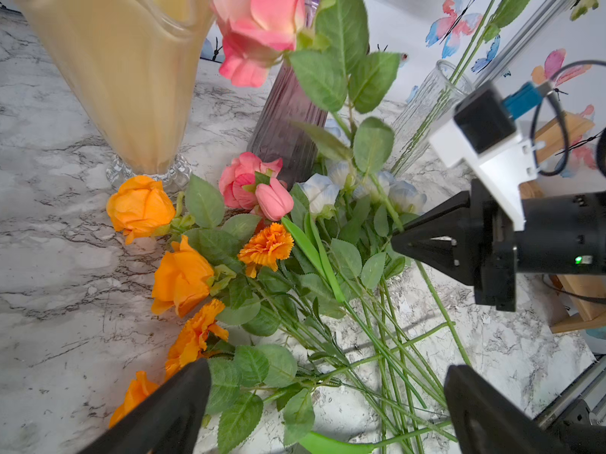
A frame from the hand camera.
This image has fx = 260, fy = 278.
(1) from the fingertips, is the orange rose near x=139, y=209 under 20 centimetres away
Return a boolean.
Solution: False
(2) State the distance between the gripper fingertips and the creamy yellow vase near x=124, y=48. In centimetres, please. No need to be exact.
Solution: ~22 centimetres.
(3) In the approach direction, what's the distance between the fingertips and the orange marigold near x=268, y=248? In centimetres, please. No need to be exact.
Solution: ~17 centimetres.
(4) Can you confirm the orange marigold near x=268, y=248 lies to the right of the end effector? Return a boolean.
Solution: False
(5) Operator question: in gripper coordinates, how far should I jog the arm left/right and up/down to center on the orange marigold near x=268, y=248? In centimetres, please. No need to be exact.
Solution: 6 centimetres left / 5 centimetres down.
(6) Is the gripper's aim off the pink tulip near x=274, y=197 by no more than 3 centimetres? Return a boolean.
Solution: False
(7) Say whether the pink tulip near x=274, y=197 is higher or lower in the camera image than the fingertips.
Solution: Higher.
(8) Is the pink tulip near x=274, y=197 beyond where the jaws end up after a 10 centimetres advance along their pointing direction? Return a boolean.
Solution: True
